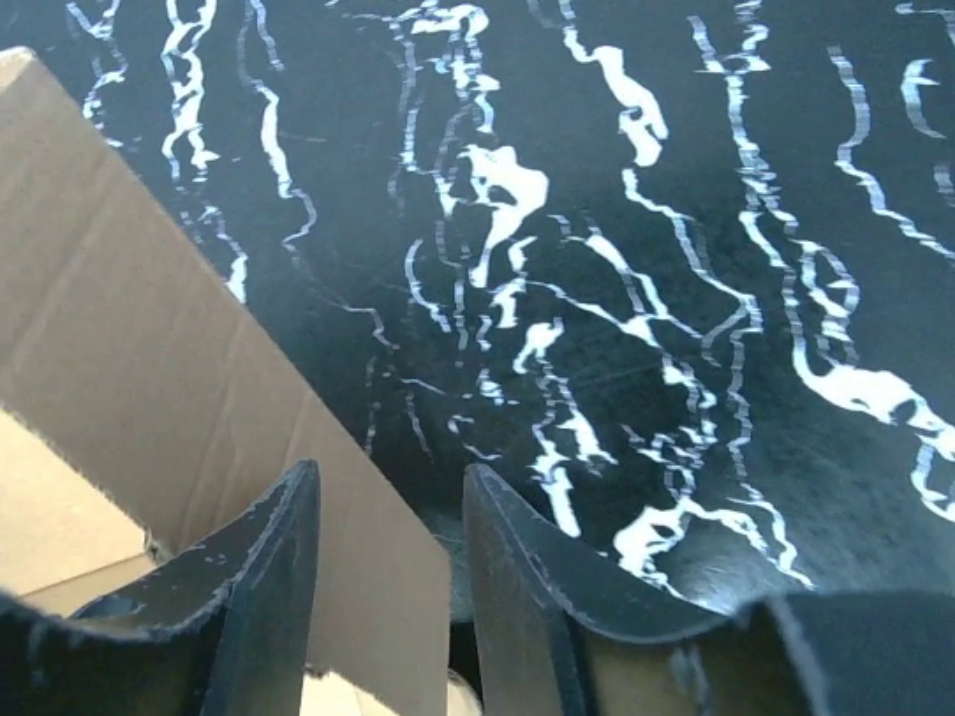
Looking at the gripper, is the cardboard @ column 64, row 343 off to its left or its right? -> left
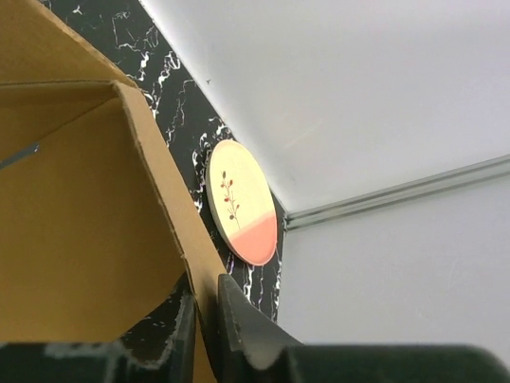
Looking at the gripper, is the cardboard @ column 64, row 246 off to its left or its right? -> left
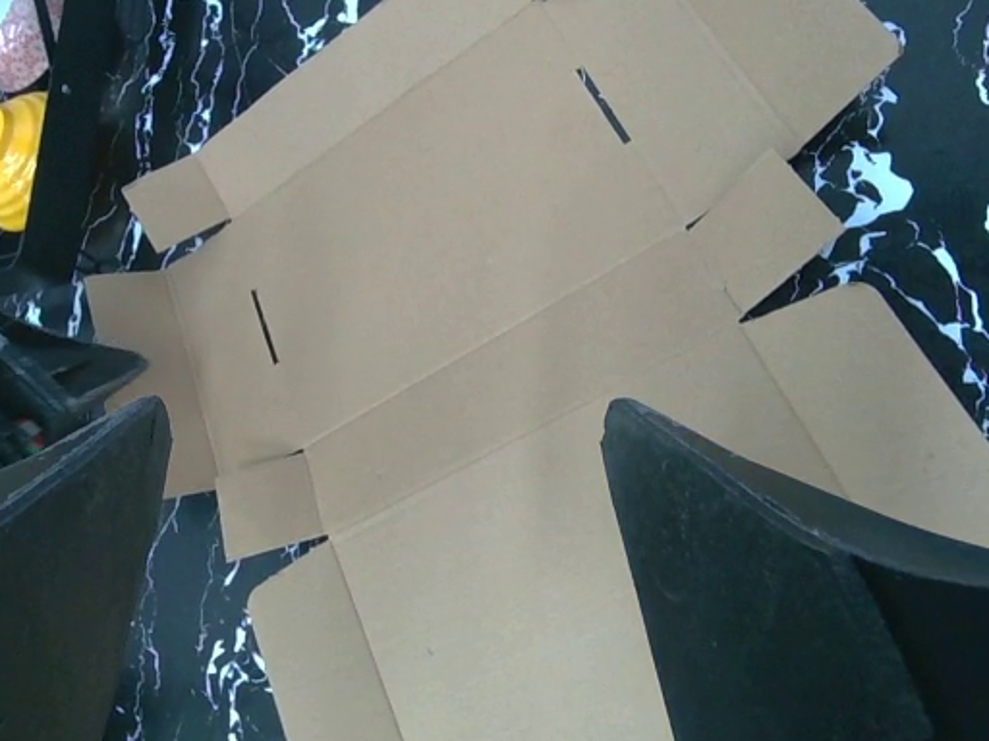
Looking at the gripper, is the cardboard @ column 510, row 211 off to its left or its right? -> right
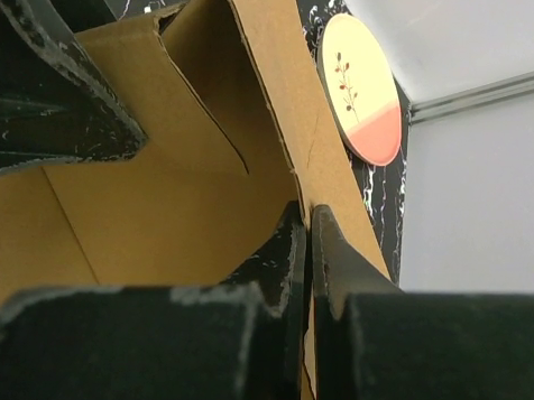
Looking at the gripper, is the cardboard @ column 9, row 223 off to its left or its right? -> left
